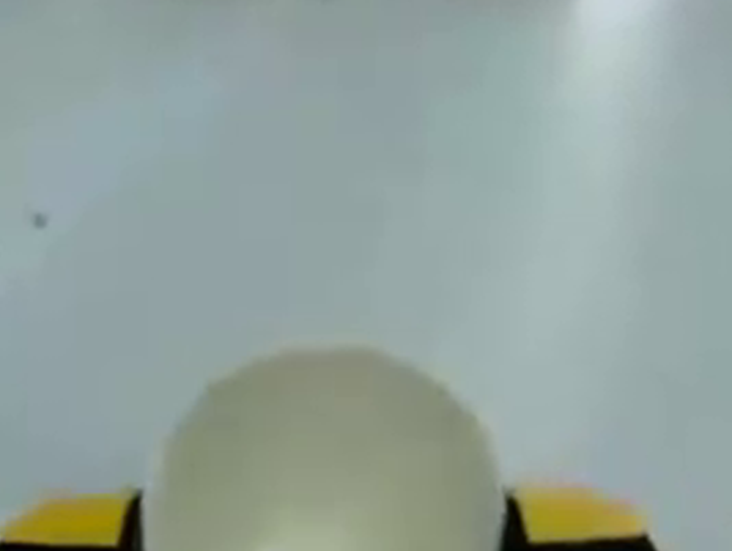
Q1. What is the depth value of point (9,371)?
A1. It's roughly 9.1 inches from the lens.

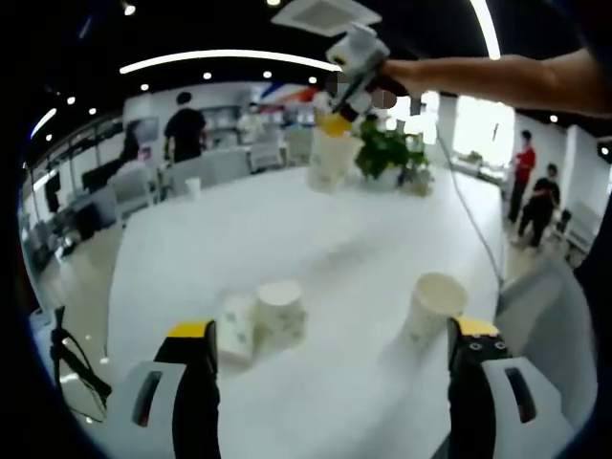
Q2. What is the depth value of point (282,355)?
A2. It's roughly 9.1 inches from the lens.

